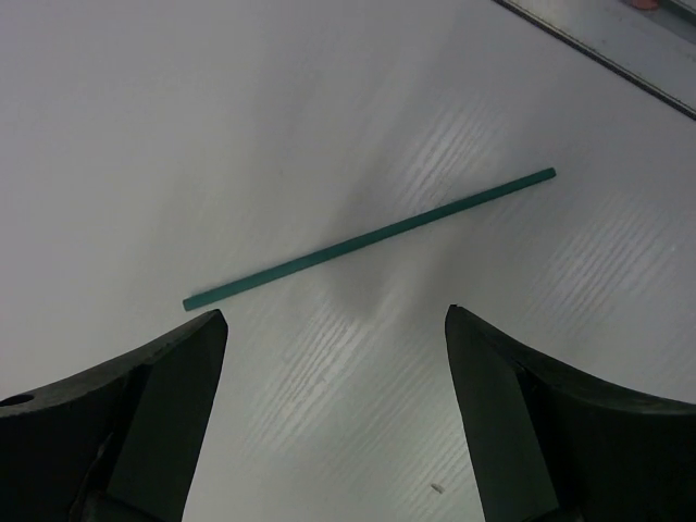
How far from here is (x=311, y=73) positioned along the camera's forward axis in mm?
197

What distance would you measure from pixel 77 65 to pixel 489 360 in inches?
9.92

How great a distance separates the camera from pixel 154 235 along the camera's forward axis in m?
0.229

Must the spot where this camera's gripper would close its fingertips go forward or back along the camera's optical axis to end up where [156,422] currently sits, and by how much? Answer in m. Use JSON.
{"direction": "back", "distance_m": 0.053}

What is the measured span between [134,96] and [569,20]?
0.207 metres

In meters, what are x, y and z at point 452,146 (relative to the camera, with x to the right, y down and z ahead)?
(0.045, -0.051, 0.187)

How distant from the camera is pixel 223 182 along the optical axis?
0.706ft

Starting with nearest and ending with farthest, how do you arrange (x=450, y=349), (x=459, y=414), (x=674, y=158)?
(x=450, y=349) → (x=674, y=158) → (x=459, y=414)

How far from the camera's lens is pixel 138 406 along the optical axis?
89 millimetres

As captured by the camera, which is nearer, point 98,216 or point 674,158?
point 674,158

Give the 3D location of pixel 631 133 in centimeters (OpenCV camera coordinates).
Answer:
(11.3, -5.3, 17.0)

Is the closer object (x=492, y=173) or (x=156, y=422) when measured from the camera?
(x=156, y=422)

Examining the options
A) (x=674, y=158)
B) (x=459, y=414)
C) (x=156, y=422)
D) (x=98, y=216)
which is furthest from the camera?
(x=98, y=216)

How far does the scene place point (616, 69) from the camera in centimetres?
17.1

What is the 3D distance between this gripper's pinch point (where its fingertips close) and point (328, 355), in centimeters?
7.1

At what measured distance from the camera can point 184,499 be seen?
0.370ft

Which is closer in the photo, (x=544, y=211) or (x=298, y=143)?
(x=544, y=211)

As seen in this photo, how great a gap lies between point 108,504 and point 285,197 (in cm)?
15.2

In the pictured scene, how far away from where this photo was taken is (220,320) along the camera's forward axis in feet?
0.473

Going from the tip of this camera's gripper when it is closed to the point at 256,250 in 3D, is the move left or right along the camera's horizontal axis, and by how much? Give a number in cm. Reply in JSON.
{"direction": "left", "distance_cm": 4.2}

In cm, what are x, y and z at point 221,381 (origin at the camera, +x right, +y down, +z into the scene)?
(-7.0, 6.3, 23.2)

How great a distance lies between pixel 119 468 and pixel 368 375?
0.464 ft

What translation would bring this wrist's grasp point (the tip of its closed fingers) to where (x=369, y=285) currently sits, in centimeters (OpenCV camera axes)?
(1.4, -0.9, 5.6)

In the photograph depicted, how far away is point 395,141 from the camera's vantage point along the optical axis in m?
0.192

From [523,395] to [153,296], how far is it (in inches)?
8.16

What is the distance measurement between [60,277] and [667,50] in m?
0.319

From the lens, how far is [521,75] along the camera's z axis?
0.177 m
